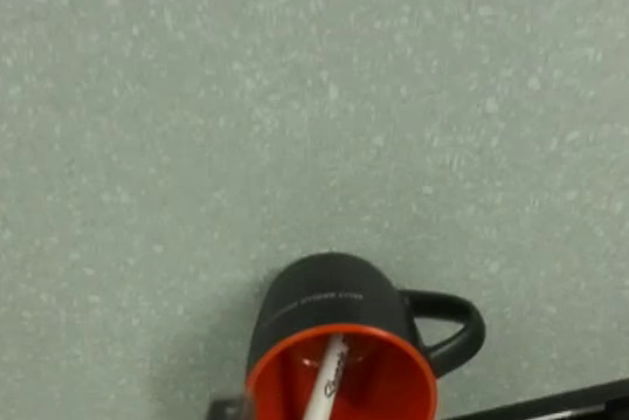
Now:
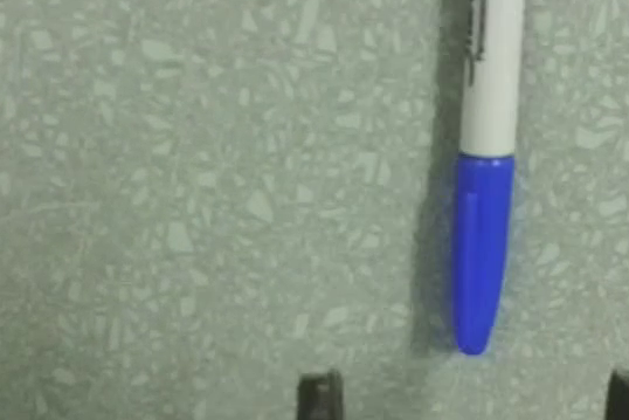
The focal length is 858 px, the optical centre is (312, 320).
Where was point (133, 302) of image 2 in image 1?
[469, 142]
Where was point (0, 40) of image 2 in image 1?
[409, 14]
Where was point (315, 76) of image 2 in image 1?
[568, 8]
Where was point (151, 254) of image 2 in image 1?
[479, 114]
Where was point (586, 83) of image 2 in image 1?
out of view
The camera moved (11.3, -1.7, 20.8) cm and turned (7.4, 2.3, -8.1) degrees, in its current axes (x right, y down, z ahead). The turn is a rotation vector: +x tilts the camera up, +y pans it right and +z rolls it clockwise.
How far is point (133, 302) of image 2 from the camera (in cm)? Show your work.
Match in image 1: (469, 142)
Lens distortion: small
Corrected for the turn = (469, 142) rotated by (-7.4, -2.3, 8.1) degrees = (447, 276)
Disparity in x = 447 - 133 = 314 px
Pixels from centre = 447 - 312 = 135 px
Depth = (focal length · move right - pixels from centre · move ahead) / disparity = (858 · 11.3 - 135 · 20.8) / 314 = (9695.4 - 2808) / 314 = 6887.4 / 314 = 21.9 cm
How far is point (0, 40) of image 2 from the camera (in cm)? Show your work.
Match in image 1: (409, 14)
Lens distortion: small
Corrected for the turn = (409, 14) rotated by (-7.4, -2.3, 8.1) degrees = (404, 148)
Disparity in x = 404 - 0 = 404 px
Pixels from centre = 404 - 312 = 92 px
Depth = (focal length · move right - pixels from centre · move ahead) / disparity = (858 · 11.3 - 92 · 20.8) / 404 = (9695.4 - 1913.6) / 404 = 7781.8 / 404 = 19.3 cm
